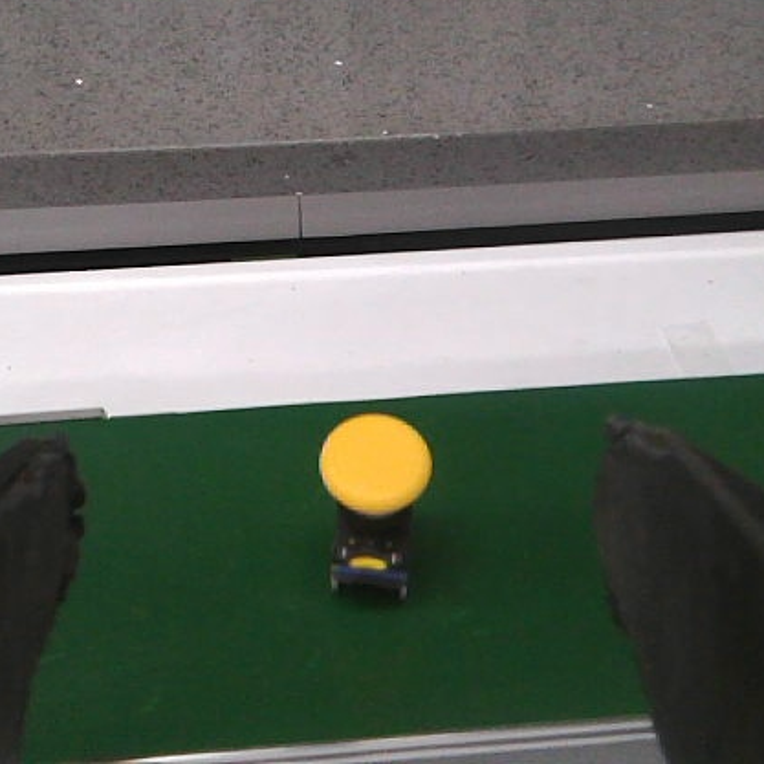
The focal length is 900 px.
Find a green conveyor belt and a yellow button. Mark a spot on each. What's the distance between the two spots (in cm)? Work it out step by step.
Green conveyor belt: at (206, 634), depth ≈ 34.2 cm
Yellow button: at (376, 460), depth ≈ 31.9 cm
Difference across the image ≈ 9.5 cm
Depth difference = 34.2 − 31.9 = 2.3 cm
Total distance = √(difference across the image² + depth difference²) = √(9.5² + 2.3²) = 9.8 cm
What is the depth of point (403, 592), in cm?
34.7
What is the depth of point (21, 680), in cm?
9.3
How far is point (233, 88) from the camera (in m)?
0.54
